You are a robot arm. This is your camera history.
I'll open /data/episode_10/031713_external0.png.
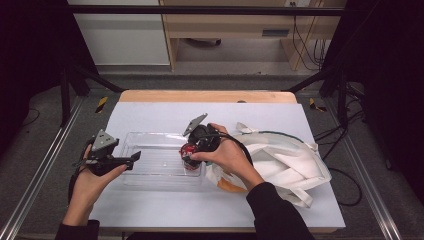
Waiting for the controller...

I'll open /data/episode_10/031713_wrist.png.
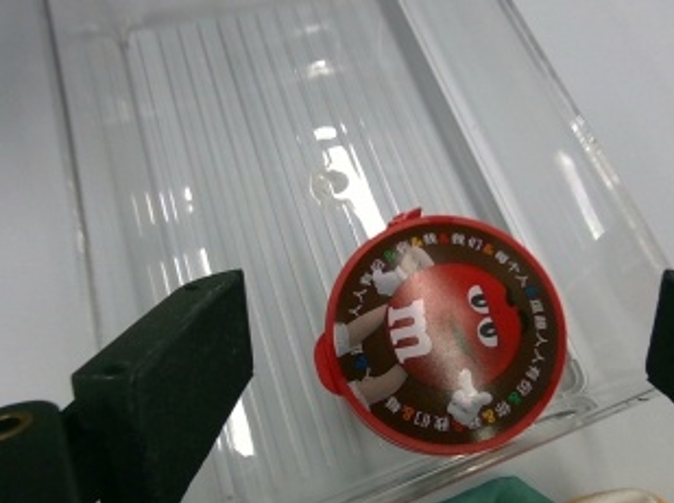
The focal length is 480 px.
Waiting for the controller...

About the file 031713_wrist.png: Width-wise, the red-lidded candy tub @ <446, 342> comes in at 6 centimeters.
